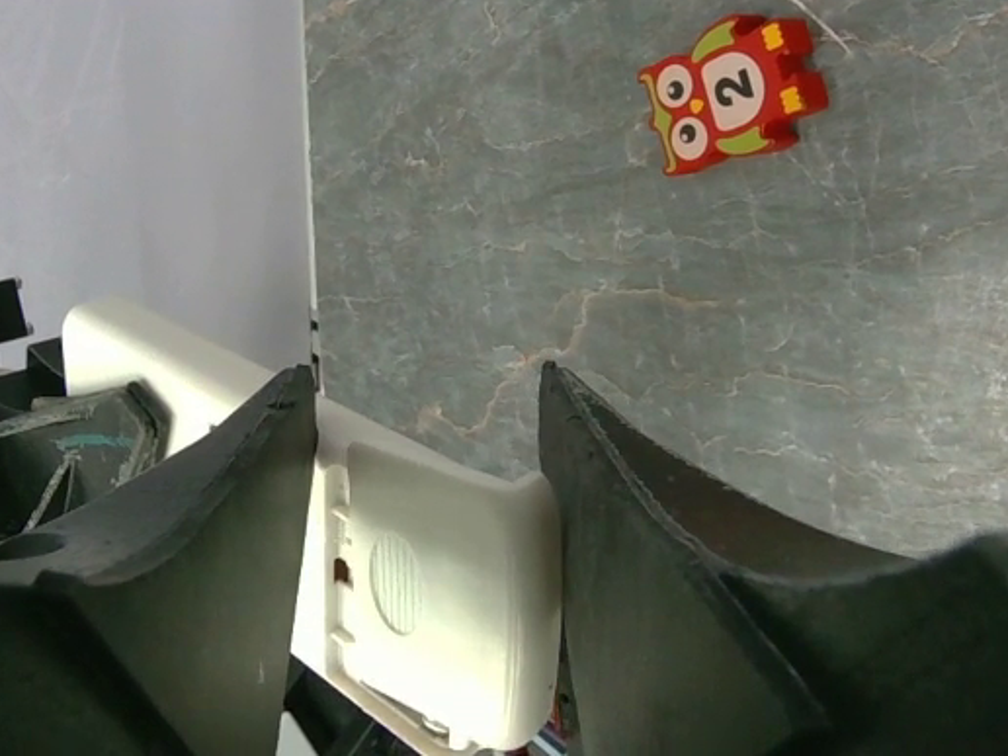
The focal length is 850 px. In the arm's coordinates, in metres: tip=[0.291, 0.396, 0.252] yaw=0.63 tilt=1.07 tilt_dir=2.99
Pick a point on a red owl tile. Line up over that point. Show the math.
Red owl tile: pixel (733, 90)
Where the gripper would land: (974, 245)
Gap right in the image ≈ -0.085 m
Gap up in the image ≈ 0.053 m
Image right, in the arm's axes = (cos(yaw), sin(yaw)) = (cos(0.63), sin(0.63)) = (0.808, 0.589)
Image up, in the arm's axes = (-sin(yaw), cos(yaw)) = (-0.589, 0.808)
Move = gap right × image right + gap up × image up = -0.085 × (0.808, 0.589) + 0.053 × (-0.589, 0.808) = (-0.100, -0.007) m
New position = tip + move = (0.291, 0.396) + (-0.100, -0.007) = (0.191, 0.389) m
Length of the move = √((-0.100)² + (-0.007)²) = 0.100 m
Lined up already (within 0.02 m)? 0.100 ≥ 0.02, so no
